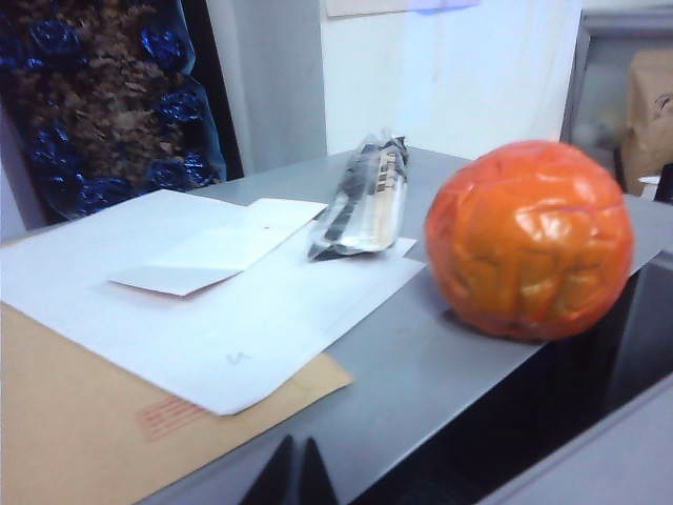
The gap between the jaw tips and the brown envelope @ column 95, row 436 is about 0.09 meters.
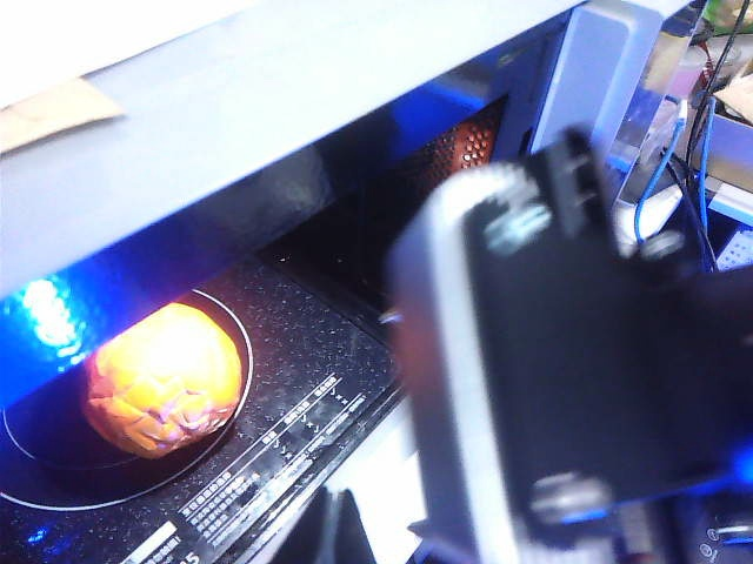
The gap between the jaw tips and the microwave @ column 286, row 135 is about 0.08 meters.
